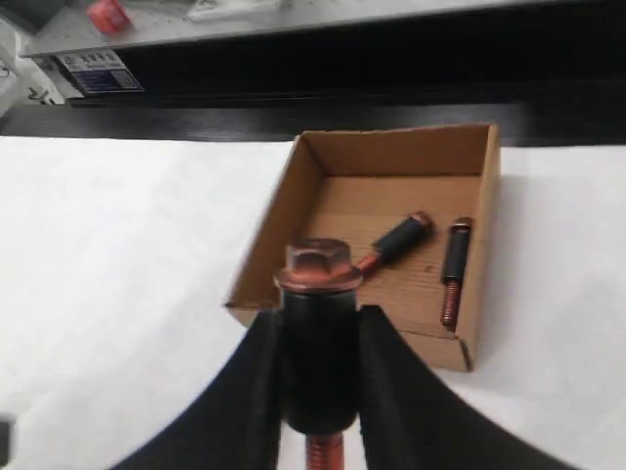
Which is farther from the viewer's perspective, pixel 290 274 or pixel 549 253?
pixel 549 253

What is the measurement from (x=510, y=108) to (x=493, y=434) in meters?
0.350

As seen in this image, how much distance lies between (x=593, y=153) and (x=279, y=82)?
0.307 metres

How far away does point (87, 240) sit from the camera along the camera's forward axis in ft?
1.472

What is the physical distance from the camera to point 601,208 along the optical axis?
0.990ft

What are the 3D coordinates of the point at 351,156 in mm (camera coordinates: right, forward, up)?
(28, 373, 45)

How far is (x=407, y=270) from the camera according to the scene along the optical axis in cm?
32.0

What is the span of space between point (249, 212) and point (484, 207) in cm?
19.7

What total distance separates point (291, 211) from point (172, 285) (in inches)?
4.58

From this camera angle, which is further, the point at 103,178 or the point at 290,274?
the point at 103,178

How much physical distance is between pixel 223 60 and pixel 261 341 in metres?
0.465

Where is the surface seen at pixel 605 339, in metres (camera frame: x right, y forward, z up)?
(0.156, 0.257, -0.067)

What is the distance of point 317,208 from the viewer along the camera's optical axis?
38.0cm

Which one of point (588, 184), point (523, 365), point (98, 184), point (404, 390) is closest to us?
point (404, 390)

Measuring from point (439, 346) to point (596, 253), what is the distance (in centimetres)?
11.9

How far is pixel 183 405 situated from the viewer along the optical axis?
316 mm

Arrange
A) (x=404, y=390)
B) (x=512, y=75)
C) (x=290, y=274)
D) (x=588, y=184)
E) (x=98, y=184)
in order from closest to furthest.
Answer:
(x=404, y=390) → (x=290, y=274) → (x=588, y=184) → (x=512, y=75) → (x=98, y=184)

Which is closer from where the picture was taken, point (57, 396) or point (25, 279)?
point (57, 396)

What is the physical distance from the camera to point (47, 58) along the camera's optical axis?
0.649 meters

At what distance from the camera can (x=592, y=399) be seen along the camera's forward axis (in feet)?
0.800

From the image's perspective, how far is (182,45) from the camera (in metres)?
0.527

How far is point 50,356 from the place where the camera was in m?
0.376

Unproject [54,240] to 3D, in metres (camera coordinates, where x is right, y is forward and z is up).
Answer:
(-0.253, 0.465, -0.026)
